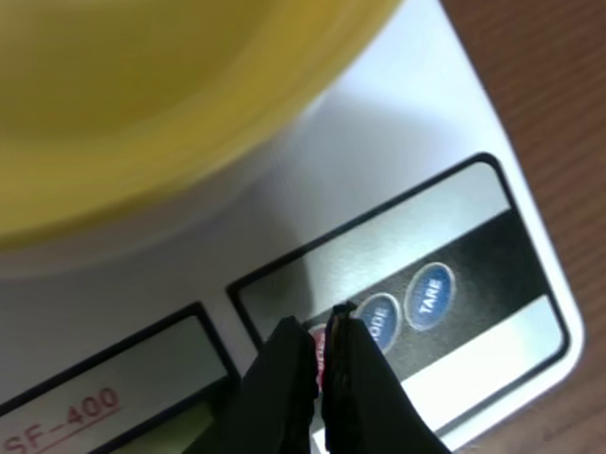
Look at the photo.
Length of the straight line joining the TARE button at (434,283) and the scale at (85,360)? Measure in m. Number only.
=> 0.075
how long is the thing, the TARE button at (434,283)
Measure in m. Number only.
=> 0.016
